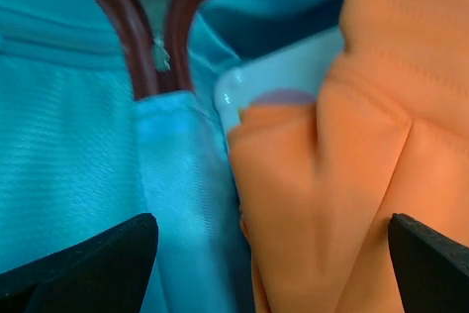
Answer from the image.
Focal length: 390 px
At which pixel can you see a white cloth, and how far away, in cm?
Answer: I can't see the white cloth here.
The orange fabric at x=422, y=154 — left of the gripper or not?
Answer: No
